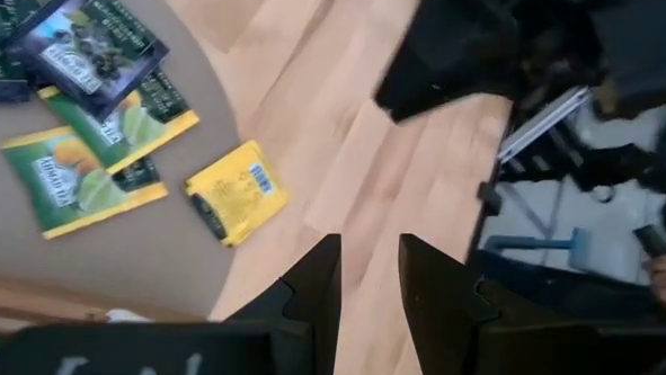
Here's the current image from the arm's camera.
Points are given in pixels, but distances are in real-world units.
Distance (pixel 318,216, pixel 88,283) - 7.4 inches
pixel 46,50-pixel 196,83 closer to camera - Pixel 46,50
camera depth of pixel 88,283 - 9.6 inches
distance from camera to pixel 304,293 - 2.7 inches
